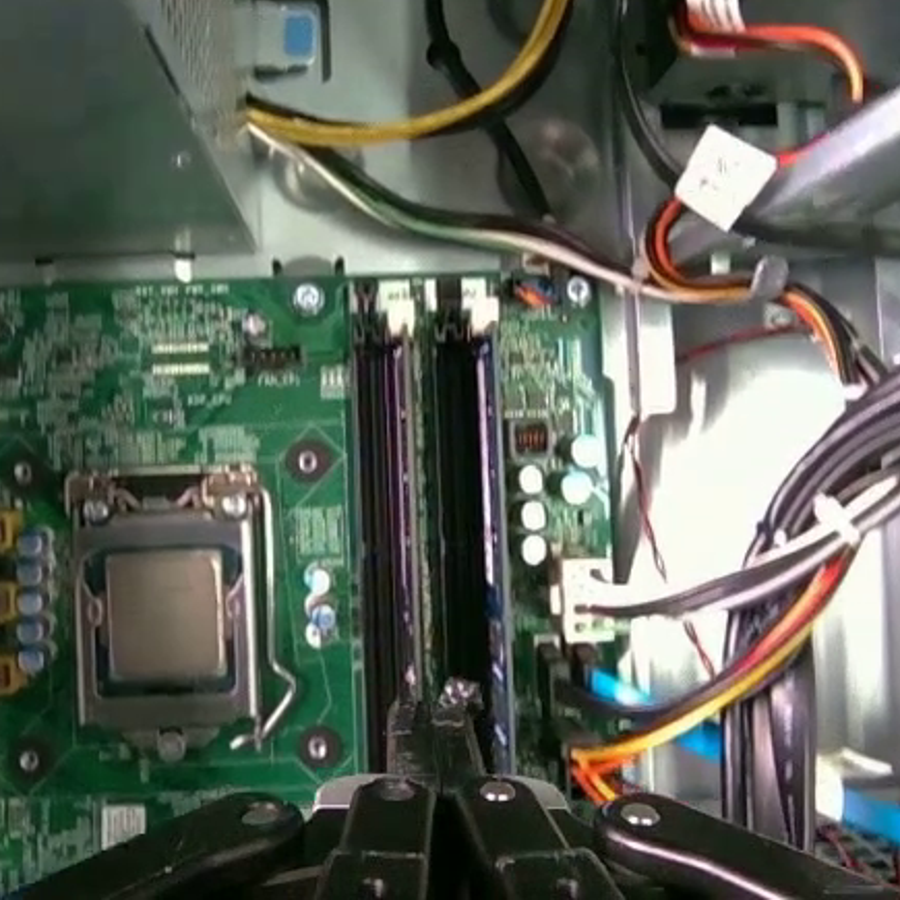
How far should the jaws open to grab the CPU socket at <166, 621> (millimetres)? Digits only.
46
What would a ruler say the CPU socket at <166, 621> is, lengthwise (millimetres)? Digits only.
66
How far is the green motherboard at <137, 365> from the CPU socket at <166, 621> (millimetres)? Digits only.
67
